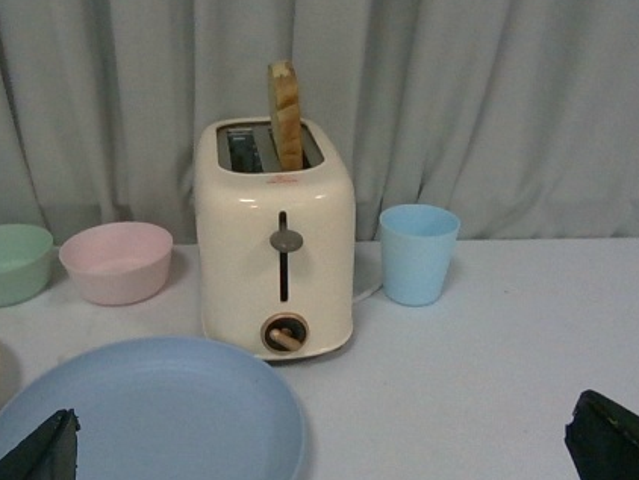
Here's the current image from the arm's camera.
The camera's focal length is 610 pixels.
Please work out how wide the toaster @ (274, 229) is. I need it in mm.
125 millimeters

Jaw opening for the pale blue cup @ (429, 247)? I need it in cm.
6.5 centimeters

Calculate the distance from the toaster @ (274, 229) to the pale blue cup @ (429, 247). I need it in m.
0.181 meters

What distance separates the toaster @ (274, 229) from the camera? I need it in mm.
454 millimeters

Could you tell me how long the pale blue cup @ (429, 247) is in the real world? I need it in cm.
10.2 centimeters

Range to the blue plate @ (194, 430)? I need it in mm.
455 millimeters

